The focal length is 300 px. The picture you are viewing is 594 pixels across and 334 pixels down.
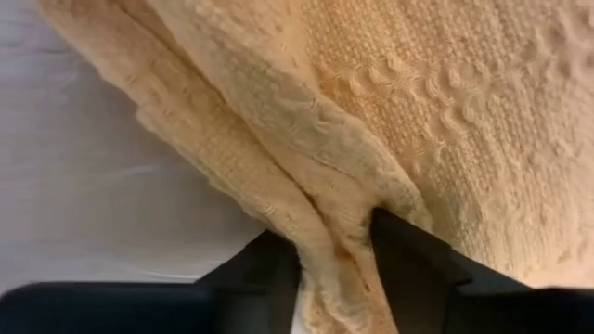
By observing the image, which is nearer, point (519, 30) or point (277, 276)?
point (277, 276)

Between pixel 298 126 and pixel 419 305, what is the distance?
0.173 ft

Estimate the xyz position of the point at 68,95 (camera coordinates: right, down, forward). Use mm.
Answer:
(-50, -16, 64)

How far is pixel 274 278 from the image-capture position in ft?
0.20

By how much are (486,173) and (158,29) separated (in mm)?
111

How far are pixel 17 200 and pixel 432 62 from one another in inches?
4.70

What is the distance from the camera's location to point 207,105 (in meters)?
0.08

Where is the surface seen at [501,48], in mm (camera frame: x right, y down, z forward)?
(70, -42, 103)

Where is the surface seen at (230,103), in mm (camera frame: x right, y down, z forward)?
(-18, -17, 78)

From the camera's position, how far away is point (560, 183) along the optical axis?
11.7 centimetres

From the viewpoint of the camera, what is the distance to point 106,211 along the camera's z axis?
71mm

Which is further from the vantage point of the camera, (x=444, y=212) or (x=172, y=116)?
(x=444, y=212)

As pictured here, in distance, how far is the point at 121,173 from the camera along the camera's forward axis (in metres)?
0.07

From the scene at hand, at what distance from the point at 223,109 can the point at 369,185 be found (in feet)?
0.16

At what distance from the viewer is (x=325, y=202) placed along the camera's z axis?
0.09m

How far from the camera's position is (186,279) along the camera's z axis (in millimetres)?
86

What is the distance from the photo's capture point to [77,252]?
7.0cm

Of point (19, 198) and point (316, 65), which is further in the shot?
point (316, 65)

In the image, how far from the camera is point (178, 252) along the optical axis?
8.3 centimetres

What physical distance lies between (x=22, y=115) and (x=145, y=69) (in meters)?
0.03
